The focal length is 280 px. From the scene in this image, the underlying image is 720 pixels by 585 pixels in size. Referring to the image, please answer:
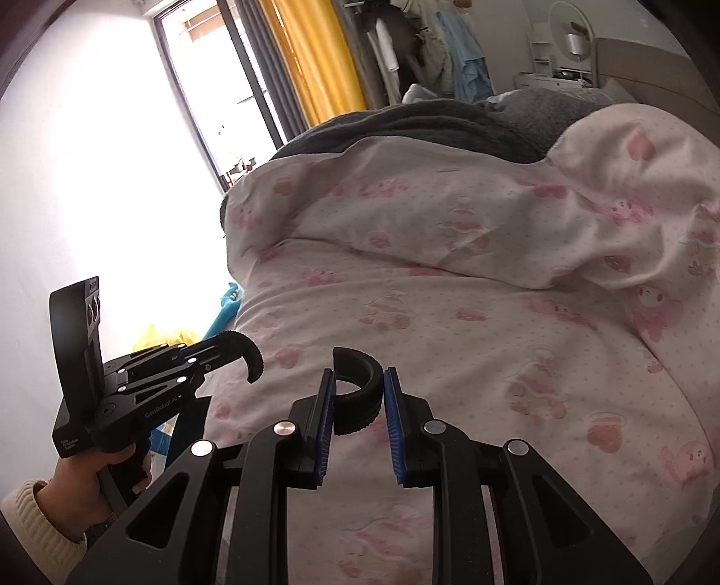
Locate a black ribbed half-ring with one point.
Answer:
(355, 398)

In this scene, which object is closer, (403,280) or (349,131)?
(403,280)

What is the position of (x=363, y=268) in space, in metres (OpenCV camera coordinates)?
(0.005, -0.044, 0.344)

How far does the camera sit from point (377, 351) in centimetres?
23.3

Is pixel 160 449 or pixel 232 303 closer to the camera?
pixel 160 449

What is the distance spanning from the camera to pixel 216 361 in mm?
193

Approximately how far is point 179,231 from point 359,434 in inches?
69.78

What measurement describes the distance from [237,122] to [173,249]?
1.684m

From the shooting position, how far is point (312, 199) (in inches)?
14.98

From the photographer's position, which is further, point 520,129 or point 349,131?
point 349,131

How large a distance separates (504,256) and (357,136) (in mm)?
274

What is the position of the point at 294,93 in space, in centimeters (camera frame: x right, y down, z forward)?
(-43.1, -140.3, 142.0)

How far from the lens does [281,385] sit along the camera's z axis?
0.226m

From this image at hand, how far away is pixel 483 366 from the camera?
189 mm

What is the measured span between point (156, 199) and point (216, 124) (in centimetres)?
124.6

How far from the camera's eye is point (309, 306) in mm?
302

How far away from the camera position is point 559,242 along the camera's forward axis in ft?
0.651

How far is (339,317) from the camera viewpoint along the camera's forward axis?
10.95 inches
